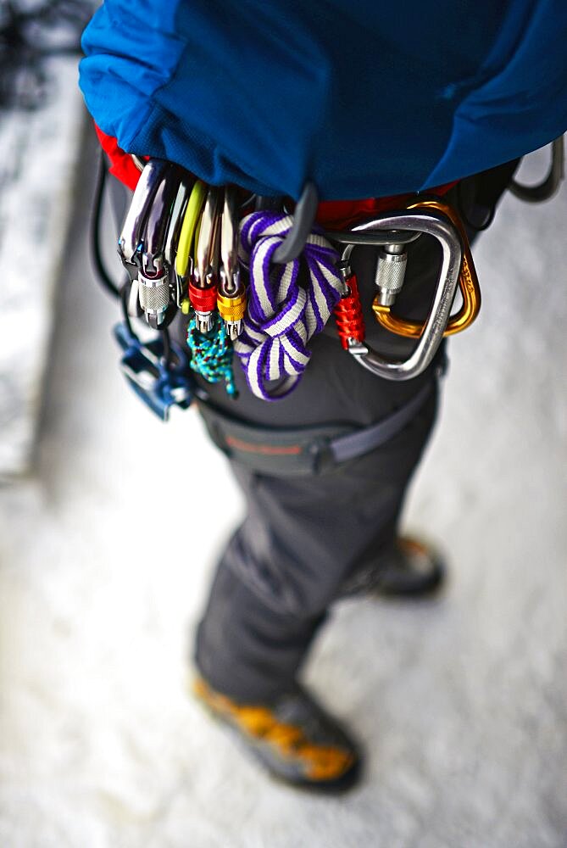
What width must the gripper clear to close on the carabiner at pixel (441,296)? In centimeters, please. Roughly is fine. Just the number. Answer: 8
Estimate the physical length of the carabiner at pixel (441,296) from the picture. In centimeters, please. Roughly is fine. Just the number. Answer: 12
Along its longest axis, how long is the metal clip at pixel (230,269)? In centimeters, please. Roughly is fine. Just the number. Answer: 10
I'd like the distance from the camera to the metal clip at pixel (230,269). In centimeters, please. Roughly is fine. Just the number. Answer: 80
